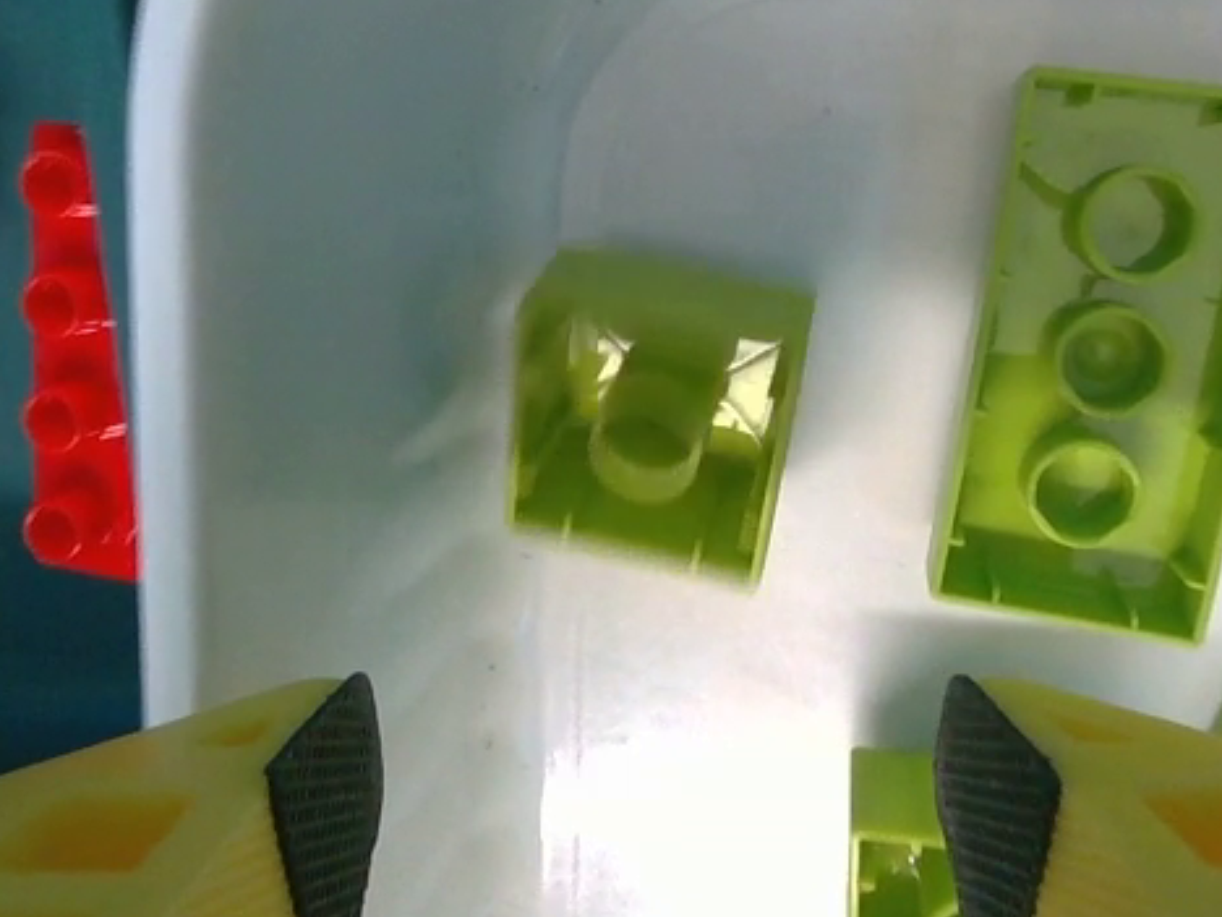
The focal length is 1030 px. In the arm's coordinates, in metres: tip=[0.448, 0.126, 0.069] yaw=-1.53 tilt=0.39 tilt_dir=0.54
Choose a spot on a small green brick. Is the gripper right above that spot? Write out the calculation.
Small green brick: pixel (659, 414)
Spot straight below the gripper: (715, 588)
Error right in the picture ≈ -0.005 m
Error up in the picture ≈ 0.023 m
Picture right, in the arm's axes = (cos(yaw), sin(yaw)) = (cos(-1.53), sin(-1.53)) = (0.041, -0.999)
Picture up, in the arm's axes = (-sin(yaw), cos(yaw)) = (0.999, 0.041)
Move = error right · picture right + error up · picture up = -0.005 · (0.041, -0.999) + 0.023 · (0.999, 0.041) = (0.023, 0.006) m
New position = tip + move = (0.448, 0.126) + (0.023, 0.006) = (0.471, 0.132) m
Length of the move = √(0.023² + 0.006²) = 0.024 m
Lined up (within 0.02 m)? 0.024 ≥ 0.02, so no
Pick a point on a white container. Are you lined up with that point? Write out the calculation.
White container: pixel (330, 30)
Spot straight below the gripper: (715, 588)
Error right in the picture ≈ -0.028 m
Error up in the picture ≈ 0.062 m
Picture right, in the arm's axes = (cos(yaw), sin(yaw)) = (cos(-1.53), sin(-1.53)) = (0.041, -0.999)
Picture up, in the arm's axes = (-sin(yaw), cos(yaw)) = (0.999, 0.041)
Move = error right · picture right + error up · picture up = -0.028 · (0.041, -0.999) + 0.062 · (0.999, 0.041) = (0.061, 0.031) m
New position = tip + move = (0.448, 0.126) + (0.061, 0.031) = (0.509, 0.157) m
Length of the move = √(0.061² + 0.031²) = 0.068 m
Lined up (within 0.02 m)? 0.068 ≥ 0.02, so no
